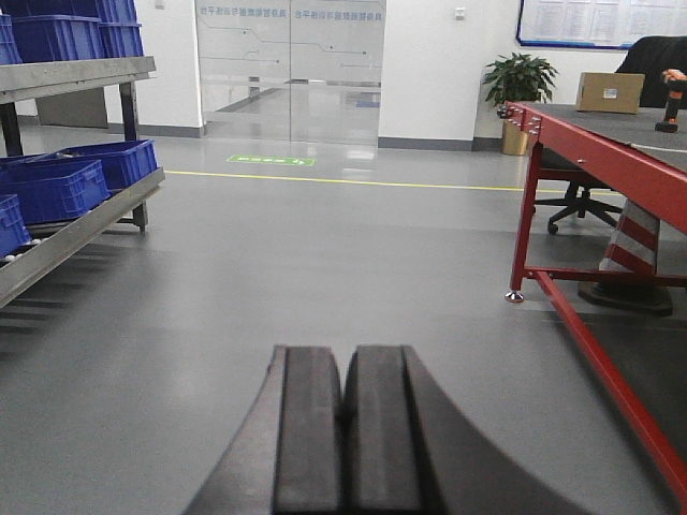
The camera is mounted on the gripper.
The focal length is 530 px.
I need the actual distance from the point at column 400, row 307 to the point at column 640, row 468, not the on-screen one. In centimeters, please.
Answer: Roughly 100.1 cm
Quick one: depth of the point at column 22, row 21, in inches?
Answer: Roughly 67.9 in
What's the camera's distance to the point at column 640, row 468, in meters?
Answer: Roughly 1.372 m
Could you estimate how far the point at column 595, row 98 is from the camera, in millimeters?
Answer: Roughly 2190 mm
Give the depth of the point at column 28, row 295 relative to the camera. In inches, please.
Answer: Roughly 84.1 in
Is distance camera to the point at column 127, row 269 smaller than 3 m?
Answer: Yes
